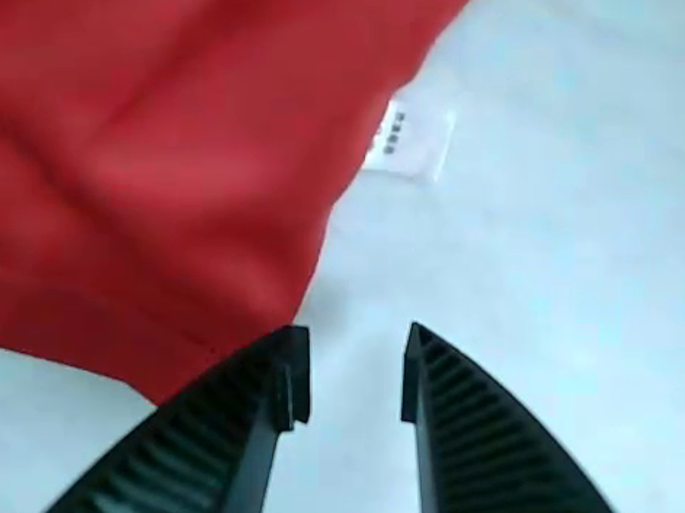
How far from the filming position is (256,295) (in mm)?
136

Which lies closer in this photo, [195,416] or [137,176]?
[195,416]

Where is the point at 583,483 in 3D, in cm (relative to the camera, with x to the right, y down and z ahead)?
(3.2, 3.0, 8.8)

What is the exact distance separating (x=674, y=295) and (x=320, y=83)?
0.088 metres

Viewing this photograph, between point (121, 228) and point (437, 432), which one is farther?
point (121, 228)

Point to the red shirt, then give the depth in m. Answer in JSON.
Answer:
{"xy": [125, 96], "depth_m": 0.118}

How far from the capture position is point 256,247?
0.132 metres

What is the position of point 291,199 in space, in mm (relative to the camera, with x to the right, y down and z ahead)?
(-10, -11, 128)

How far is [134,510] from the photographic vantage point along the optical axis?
0.084m

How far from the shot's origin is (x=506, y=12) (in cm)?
11.5

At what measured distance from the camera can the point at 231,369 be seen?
0.116 meters

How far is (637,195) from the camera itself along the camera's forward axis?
0.131 meters

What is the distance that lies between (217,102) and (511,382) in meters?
0.089

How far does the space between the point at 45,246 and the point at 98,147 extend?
0.080ft

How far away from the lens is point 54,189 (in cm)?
12.5

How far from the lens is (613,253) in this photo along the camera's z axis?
5.36 inches

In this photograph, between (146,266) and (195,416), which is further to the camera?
(146,266)

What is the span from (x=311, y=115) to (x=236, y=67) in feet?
0.051
